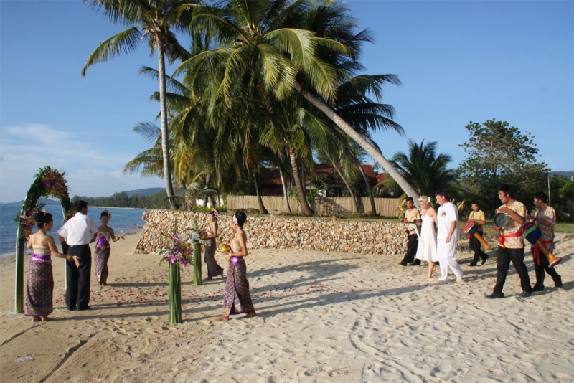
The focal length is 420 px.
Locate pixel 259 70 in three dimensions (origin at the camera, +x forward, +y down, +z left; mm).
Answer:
(14703, -4282, 978)

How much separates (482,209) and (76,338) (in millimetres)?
27265

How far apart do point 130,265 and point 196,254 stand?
4.65 meters

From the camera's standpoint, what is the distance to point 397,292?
7.44 meters

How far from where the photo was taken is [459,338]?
509cm

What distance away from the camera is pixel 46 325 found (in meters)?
5.91

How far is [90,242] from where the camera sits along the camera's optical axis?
22.3 feet

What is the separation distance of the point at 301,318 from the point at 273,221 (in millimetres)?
7947

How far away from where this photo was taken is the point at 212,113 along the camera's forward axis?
55.9ft

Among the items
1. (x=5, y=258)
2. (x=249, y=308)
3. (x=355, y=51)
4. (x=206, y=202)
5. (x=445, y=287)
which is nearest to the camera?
(x=249, y=308)

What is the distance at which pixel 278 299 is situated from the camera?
7297 millimetres

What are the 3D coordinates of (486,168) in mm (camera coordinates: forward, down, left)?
(30062, -1688, -14417)

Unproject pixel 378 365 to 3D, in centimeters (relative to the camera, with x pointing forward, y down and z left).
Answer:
(431, 181, -95)

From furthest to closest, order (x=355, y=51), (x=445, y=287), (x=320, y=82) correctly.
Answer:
(x=355, y=51), (x=320, y=82), (x=445, y=287)

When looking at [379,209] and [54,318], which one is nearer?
[54,318]

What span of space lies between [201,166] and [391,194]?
611 inches

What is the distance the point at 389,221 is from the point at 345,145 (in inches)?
126

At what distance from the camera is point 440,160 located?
2420cm

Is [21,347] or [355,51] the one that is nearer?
[21,347]

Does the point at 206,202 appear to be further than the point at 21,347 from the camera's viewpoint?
Yes

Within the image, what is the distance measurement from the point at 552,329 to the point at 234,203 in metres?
24.0

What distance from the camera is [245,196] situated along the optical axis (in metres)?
28.2

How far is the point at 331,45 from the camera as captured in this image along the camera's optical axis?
535 inches
